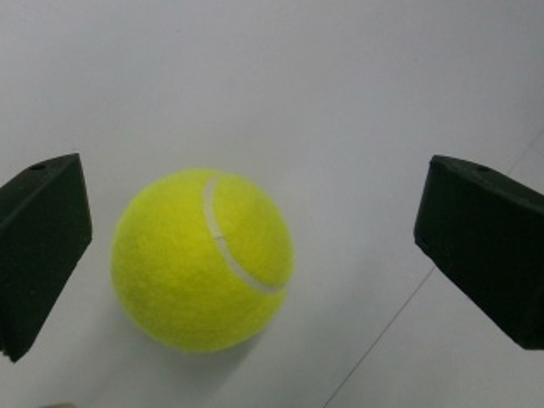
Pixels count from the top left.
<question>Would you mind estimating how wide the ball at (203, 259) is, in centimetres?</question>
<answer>5.9</answer>
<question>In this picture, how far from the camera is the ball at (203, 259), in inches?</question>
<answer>4.3</answer>
